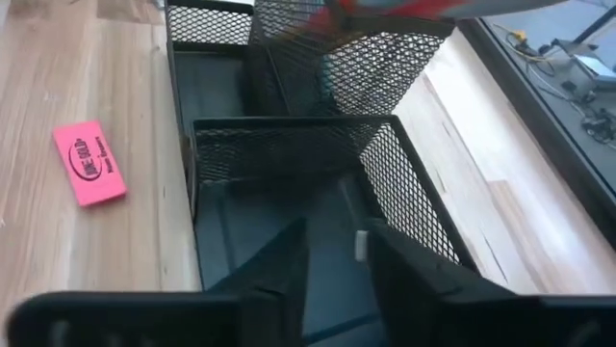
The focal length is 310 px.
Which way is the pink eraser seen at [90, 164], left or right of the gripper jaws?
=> Left
